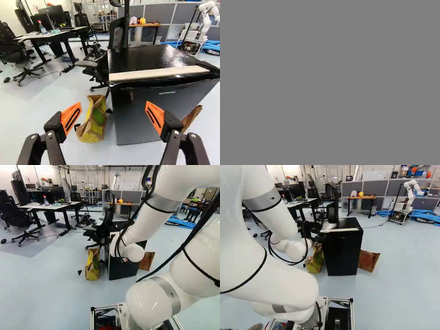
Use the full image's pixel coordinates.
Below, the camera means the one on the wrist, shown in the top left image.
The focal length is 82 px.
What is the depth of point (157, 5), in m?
2.239
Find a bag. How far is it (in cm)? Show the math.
Location: (93, 123)
Edge pixels: (87, 142), (96, 95)
Apparent size = √((96 - 87)² + (142 - 95)²) = 48 px
Real size ≈ 47.2 cm
Distance from the camera = focal length × real size / apparent size = 82 × 47.2 / 48 = 80.6 cm
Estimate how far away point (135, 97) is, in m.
0.345
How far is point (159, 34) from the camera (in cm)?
267.6
